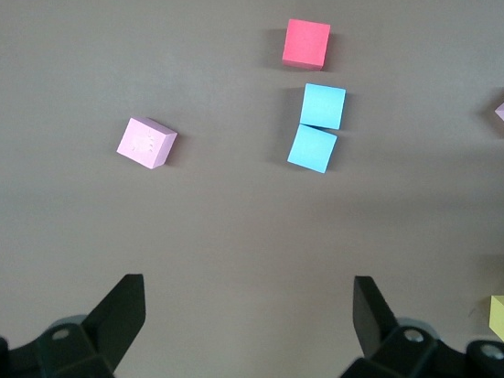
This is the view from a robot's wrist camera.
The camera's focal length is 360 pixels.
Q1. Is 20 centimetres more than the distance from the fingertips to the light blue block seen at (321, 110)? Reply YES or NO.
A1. NO

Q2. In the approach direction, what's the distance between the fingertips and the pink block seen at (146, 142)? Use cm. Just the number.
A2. 39.5

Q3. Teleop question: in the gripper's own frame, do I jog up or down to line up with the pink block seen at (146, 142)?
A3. up

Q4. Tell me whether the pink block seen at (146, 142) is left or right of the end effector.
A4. left

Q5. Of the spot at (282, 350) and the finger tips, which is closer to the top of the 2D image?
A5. the finger tips

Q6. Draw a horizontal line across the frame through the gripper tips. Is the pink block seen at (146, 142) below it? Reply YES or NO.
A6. NO

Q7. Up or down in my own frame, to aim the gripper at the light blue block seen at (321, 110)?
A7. up

